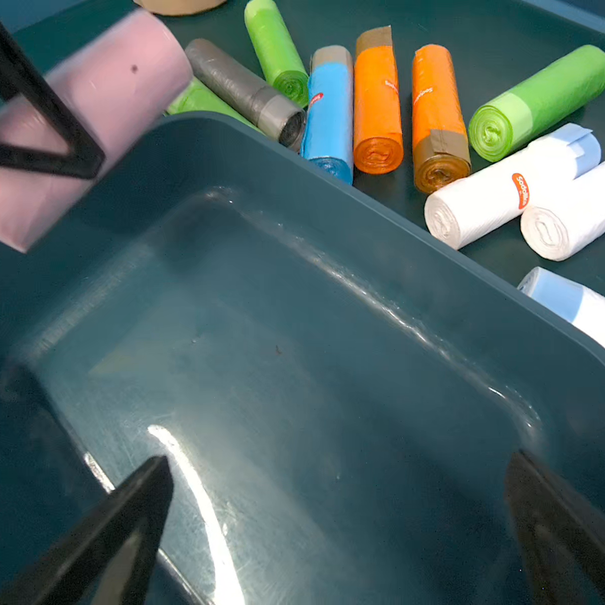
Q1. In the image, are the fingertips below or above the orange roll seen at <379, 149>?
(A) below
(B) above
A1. (A)

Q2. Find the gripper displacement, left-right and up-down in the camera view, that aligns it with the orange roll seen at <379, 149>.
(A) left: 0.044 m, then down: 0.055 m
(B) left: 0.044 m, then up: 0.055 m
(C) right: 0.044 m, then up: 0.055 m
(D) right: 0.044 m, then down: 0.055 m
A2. (C)

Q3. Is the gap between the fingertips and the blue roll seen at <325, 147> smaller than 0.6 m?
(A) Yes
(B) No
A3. (A)

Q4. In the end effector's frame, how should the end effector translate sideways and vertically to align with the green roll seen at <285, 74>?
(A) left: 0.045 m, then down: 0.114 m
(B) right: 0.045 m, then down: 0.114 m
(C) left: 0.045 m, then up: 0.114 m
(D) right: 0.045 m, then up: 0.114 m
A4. (C)

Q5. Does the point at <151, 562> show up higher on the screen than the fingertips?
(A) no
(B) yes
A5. (A)

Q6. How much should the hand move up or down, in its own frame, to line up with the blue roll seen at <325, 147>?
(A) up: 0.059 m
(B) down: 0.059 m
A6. (A)

